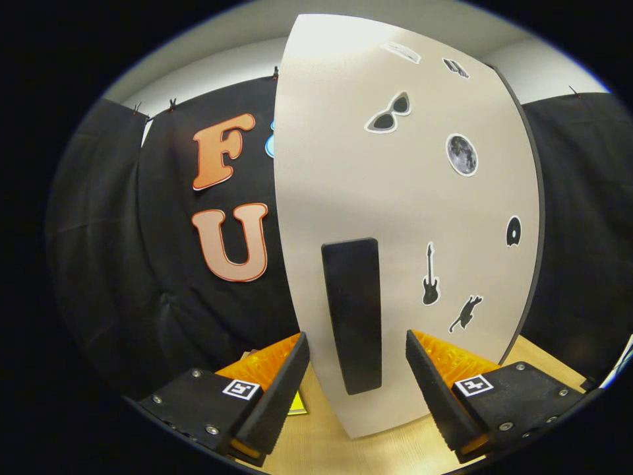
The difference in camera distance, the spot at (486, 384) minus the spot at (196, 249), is -63.1 centimeters.
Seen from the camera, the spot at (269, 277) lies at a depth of 66.9 centimeters.
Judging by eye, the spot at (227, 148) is 61.7 centimeters from the camera.
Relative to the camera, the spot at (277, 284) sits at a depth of 67.2 centimeters.
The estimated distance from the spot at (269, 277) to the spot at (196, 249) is 29.1 centimeters.
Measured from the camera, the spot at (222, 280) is 68.7 centimeters away.
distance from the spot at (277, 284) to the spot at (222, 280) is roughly 20.4 centimeters
